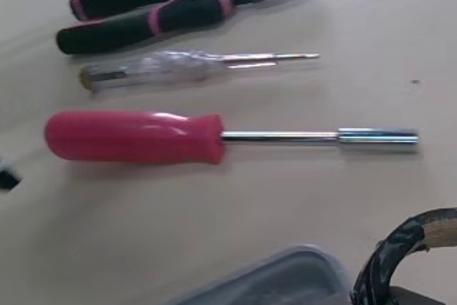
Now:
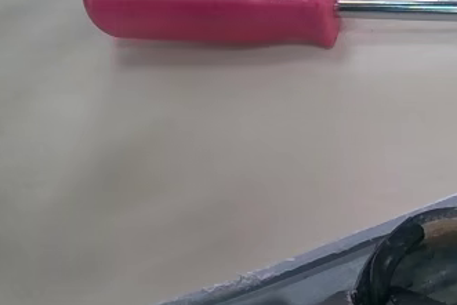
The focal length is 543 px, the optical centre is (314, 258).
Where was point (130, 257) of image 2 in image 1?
out of view
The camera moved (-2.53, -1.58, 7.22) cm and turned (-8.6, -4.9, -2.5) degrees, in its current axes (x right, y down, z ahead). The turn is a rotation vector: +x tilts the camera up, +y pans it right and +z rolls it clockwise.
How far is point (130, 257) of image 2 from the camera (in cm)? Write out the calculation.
Match in image 1: out of view, so can't triangulate
Estimated depth ≈ 15.5 cm
